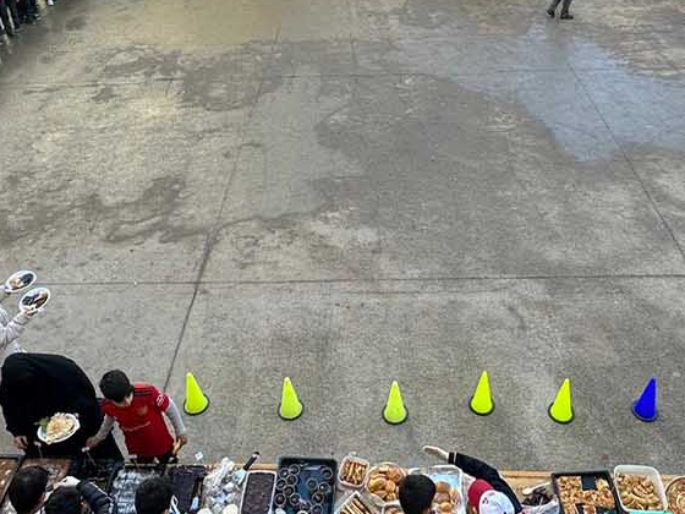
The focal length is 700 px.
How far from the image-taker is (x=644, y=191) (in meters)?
8.89

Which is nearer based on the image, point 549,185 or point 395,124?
point 549,185

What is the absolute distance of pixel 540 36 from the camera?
1365 cm

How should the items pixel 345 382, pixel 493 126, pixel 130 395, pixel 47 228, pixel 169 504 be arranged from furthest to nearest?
pixel 493 126 → pixel 47 228 → pixel 345 382 → pixel 130 395 → pixel 169 504

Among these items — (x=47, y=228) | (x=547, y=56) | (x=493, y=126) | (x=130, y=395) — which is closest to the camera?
(x=130, y=395)

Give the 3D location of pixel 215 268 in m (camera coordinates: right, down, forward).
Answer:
(-1.41, 0.10, 8.02)

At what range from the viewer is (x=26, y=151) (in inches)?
418

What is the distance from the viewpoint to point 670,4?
14843 mm

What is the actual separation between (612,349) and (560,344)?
0.48 metres

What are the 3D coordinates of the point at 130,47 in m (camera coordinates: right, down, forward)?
(-4.25, -4.29, 14.04)

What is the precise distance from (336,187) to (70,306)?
11.9 feet

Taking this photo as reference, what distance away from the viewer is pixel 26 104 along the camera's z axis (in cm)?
1196

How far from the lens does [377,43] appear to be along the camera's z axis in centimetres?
1360

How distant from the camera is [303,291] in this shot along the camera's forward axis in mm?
7614

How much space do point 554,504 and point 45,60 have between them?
1274 centimetres

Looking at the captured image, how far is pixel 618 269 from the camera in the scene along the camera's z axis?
7.63m

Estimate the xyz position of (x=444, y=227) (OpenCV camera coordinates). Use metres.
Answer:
(1.28, -0.40, 8.49)

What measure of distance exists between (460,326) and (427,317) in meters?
0.35

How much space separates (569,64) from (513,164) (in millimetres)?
3991

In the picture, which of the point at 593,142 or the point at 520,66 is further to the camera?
the point at 520,66

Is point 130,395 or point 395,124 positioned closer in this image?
point 130,395

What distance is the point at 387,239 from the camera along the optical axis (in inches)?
328

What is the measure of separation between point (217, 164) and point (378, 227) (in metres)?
2.83
